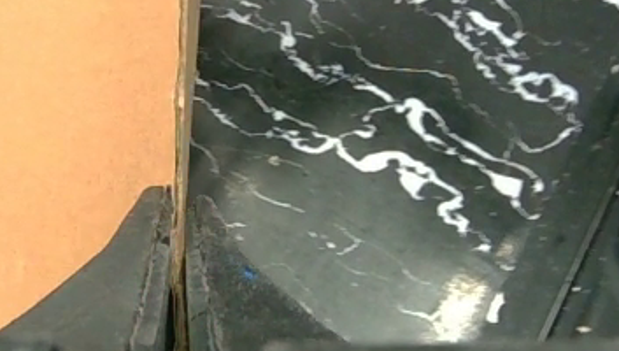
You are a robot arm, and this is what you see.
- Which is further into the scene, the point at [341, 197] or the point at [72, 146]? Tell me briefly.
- My answer is the point at [341, 197].
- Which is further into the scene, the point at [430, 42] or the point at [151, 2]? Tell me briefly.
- My answer is the point at [430, 42].
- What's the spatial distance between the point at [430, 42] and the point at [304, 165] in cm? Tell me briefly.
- Roughly 12.9 centimetres in a straight line.
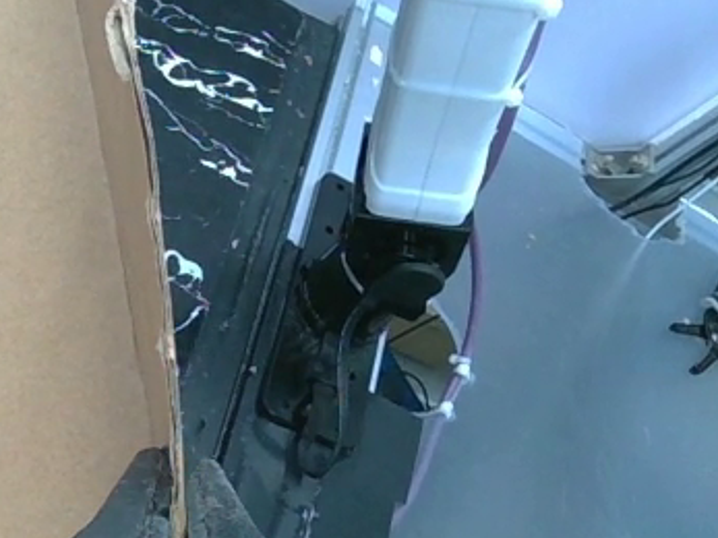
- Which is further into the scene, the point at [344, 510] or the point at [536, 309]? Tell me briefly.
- My answer is the point at [536, 309].
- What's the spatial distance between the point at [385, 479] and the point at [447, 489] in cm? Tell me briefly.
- Roughly 5.1 centimetres in a straight line.
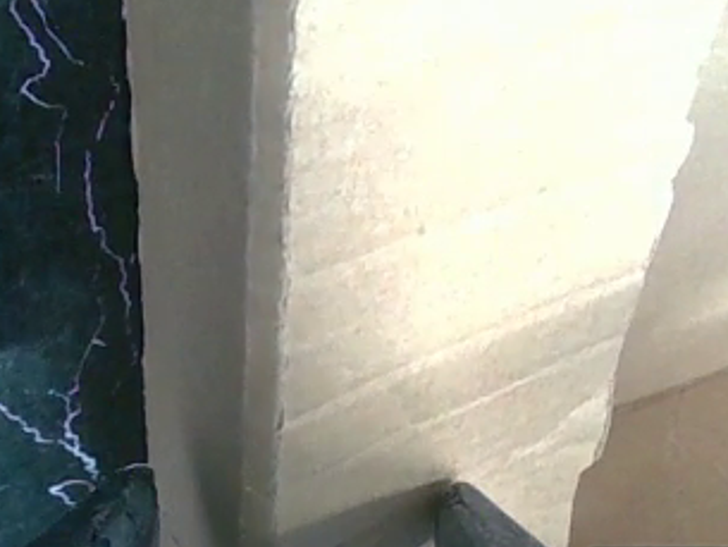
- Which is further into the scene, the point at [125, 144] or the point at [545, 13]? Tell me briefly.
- My answer is the point at [125, 144].
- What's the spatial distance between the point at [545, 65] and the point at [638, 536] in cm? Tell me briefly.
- Roughly 14.8 centimetres in a straight line.
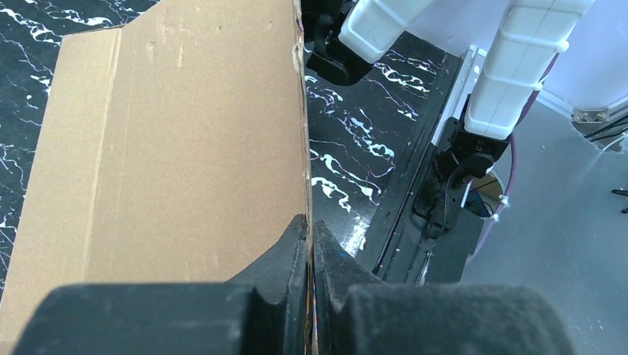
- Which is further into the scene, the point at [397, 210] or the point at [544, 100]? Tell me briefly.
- My answer is the point at [544, 100].
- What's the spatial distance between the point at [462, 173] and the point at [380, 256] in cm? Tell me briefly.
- Roughly 17.2 centimetres in a straight line.
